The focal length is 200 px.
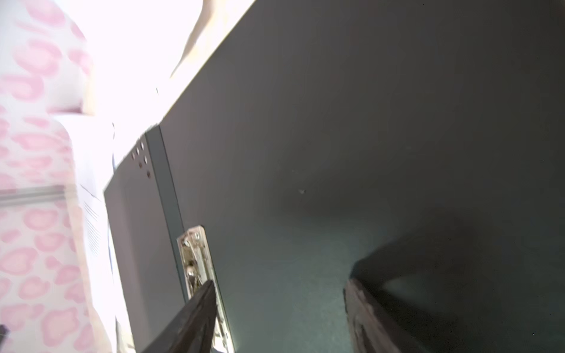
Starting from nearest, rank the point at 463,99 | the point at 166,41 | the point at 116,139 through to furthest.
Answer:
the point at 463,99
the point at 166,41
the point at 116,139

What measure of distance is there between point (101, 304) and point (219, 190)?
1.671 ft

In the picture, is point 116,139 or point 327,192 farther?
point 116,139

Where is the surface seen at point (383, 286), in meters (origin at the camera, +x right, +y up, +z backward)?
(0.041, -0.041, -0.081)

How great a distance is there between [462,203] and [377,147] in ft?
0.103

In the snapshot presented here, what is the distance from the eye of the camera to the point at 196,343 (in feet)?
0.239

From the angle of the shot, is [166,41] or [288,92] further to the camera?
[166,41]

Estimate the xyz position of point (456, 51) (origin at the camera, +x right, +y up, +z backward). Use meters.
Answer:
(0.055, 0.037, -0.064)

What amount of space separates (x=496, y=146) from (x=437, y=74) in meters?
0.027

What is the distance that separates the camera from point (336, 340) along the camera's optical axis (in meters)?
0.096

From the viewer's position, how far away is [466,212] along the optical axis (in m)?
0.065

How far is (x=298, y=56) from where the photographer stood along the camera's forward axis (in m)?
0.095

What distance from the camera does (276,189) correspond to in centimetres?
10.7

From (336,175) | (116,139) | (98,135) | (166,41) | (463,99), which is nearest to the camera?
(463,99)

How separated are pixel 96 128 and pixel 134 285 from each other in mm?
235

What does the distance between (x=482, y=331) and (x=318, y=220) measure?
2.49 inches

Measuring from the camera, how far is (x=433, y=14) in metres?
0.067

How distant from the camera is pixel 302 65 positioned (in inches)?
3.71

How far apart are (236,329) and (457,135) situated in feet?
0.532

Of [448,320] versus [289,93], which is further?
[289,93]

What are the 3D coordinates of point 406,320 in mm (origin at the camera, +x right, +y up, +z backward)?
(48, -52, -78)

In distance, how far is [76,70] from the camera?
36.5 centimetres

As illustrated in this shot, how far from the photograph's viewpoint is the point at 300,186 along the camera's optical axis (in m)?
0.099
